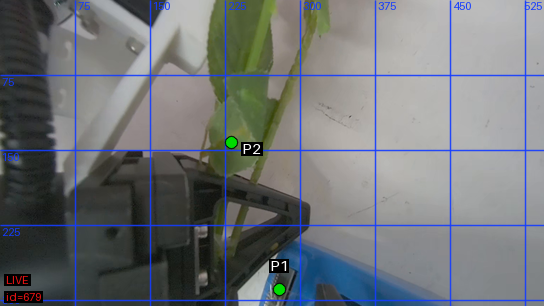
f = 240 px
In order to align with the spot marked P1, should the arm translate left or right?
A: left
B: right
B
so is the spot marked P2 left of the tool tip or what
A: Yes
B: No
A
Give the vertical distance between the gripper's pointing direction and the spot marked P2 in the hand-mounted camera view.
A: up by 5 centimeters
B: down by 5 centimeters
A
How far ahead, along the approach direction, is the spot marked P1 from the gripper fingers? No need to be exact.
3 centimeters.
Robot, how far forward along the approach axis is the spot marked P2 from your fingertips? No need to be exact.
3 centimeters.
